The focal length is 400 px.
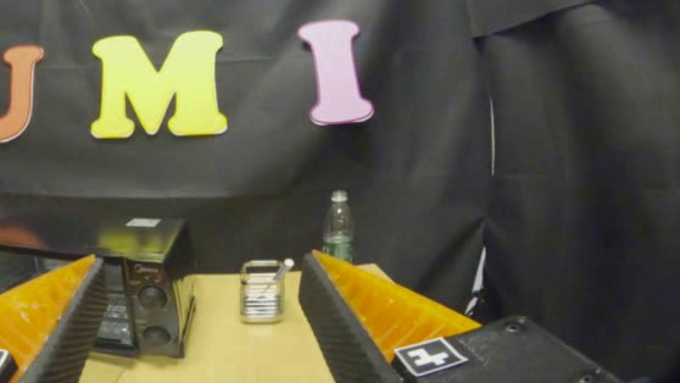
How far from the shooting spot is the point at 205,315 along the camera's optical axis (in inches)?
25.63

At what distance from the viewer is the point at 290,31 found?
95.9 centimetres

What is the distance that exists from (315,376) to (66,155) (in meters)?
0.861

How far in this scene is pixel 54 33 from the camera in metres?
0.774

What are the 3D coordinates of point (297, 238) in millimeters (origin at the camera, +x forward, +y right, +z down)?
(1012, -103, 138)

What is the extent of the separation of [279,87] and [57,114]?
60.7 cm

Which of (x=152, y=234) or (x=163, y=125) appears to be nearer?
(x=152, y=234)

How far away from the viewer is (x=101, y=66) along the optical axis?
84.4 centimetres

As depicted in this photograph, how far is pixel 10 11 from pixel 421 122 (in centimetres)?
125.7

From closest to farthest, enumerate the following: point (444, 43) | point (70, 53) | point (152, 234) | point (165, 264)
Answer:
point (165, 264) → point (152, 234) → point (70, 53) → point (444, 43)

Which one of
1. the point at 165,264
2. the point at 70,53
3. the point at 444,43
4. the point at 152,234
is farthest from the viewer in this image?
the point at 444,43

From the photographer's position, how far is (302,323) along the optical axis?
2.126ft

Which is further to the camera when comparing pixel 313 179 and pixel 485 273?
pixel 485 273

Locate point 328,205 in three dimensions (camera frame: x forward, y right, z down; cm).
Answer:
(101.5, -2.8, 4.1)

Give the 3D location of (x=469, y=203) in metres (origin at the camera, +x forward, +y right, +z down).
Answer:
(1.087, 0.381, 0.054)

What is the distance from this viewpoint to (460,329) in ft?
0.349

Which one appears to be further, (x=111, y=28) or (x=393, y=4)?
(x=393, y=4)

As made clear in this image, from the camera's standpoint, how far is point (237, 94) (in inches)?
37.29

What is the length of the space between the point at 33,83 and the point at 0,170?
304mm

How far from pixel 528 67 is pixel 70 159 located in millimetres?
1232

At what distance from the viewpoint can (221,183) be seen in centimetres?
94.9

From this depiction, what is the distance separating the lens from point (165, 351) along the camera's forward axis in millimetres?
477

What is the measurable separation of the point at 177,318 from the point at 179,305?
0.022 m
